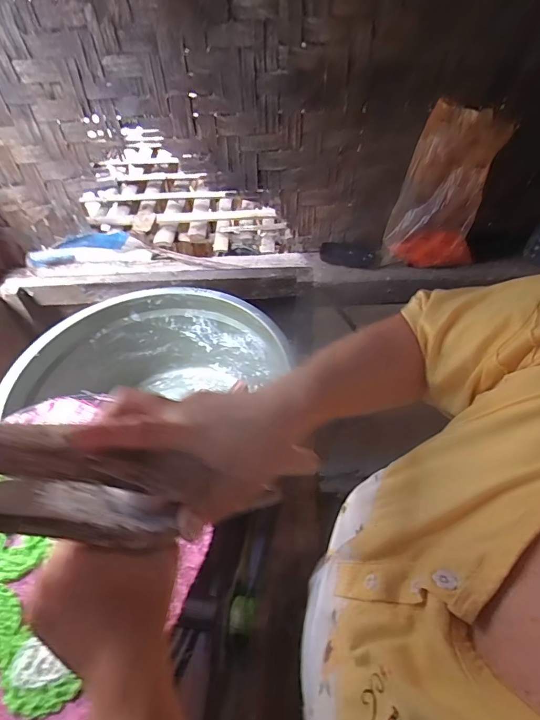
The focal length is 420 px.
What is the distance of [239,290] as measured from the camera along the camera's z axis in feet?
2.362

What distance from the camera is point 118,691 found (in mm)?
221

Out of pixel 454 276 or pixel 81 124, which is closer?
pixel 81 124

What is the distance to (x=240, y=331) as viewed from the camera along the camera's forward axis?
27.75 inches

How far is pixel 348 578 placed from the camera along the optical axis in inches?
12.66

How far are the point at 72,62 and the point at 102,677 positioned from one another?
2.581 feet

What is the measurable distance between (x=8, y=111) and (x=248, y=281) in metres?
0.492

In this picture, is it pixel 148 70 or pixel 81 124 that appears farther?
pixel 81 124

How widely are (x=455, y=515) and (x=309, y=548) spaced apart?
379 mm

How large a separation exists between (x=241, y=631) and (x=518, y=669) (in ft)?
1.255

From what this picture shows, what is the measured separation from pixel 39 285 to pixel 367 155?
0.630 meters

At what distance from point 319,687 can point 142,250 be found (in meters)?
0.824

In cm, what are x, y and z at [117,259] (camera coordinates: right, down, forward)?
(-33.2, -21.8, 90.5)

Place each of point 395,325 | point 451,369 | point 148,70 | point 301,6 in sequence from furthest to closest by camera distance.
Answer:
point 148,70 → point 301,6 → point 395,325 → point 451,369

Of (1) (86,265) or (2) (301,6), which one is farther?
(1) (86,265)

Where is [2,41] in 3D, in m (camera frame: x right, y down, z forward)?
(-0.396, -0.472, 0.617)

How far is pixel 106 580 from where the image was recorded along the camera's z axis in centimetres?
23.4

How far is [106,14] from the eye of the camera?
1.945 feet

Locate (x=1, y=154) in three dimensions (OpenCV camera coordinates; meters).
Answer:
(-0.485, -0.371, 0.750)

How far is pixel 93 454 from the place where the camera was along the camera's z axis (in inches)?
8.34

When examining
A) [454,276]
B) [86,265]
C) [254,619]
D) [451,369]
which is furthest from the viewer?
[86,265]

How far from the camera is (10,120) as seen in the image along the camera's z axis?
0.708 meters

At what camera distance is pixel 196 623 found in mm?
526
